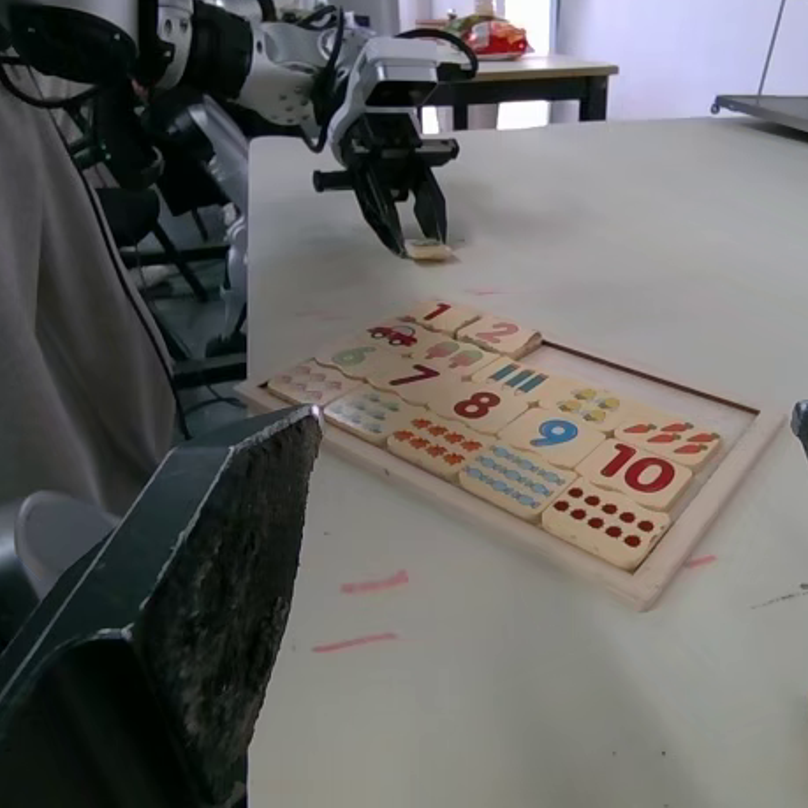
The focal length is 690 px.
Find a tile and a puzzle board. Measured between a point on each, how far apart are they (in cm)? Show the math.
Tile: at (592, 518), depth ≈ 22.3 cm
Puzzle board: at (585, 456), depth ≈ 25.2 cm
Difference in the image plane ≈ 1.7 cm
Depth difference = 25.2 - 22.3 = 2.9 cm
Straight-line distance = √(difference in the image plane² + depth difference²) = √(1.7² + 2.9²) = 3.4 cm
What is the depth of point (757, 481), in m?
0.245
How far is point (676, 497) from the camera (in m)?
0.233
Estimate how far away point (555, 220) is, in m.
0.515
